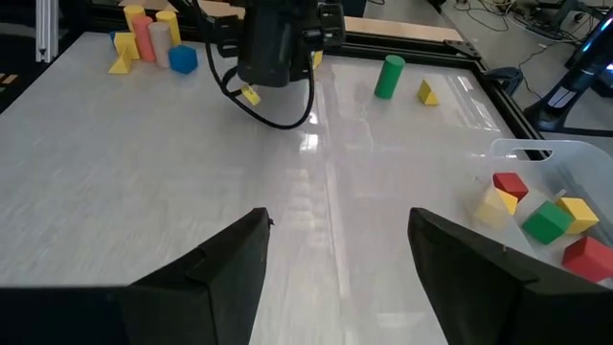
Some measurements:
In the camera's view, shifting the gripper which way, left or right, would widen the sideways gap to the yellow block located at <573, 205>?
left

Suppose a half-photo thumbnail must include the yellow block located at <573, 205>. Which half, left or right, should it show?
right

Moving the green cylinder located at <393, 68> only sideways to close the gap with the cube located at <548, 221>, does it go left or right?
right

If the robot kept only the left half of the image, would the red block located at <508, 181> still be visible?
no

Passing an item from the spot of the red block located at <508, 181> to the spot of the green cylinder located at <393, 68>, which image direction does it move: right or left?
left

Which half of the picture (left or right) would you mask so that the cube located at <548, 221> disappears?
right

